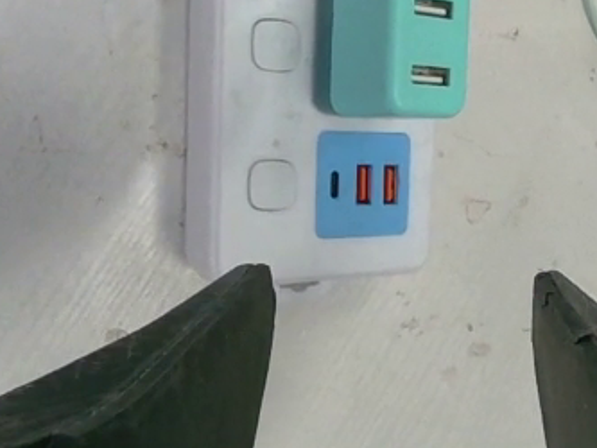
1. From the camera's point of view, which is nearer: the spot at pixel (69, 266) or the spot at pixel (121, 447)?
the spot at pixel (121, 447)
2. Looking at this photo, what's the depth of the spot at pixel (359, 310)? In millimeters, please.
294 mm
3. What's the z-distance of the spot at pixel (293, 269) from the camera? In millimeters, please.
246 mm
4. What is the true 3D distance from the spot at pixel (293, 269) to the spot at pixel (484, 267)? In millimeters, please.
104 mm
5. the camera and the spot at pixel (361, 438) less than 700 mm apart?
yes
6. The spot at pixel (484, 267) — depth? In millimeters, please.
314 mm
7. Please determine how far apart the spot at pixel (359, 310) and the spot at pixel (282, 377) are. In millimeters, please.
37 mm
8. i need the depth for the spot at pixel (282, 377)
In millimeters, please.
285 mm
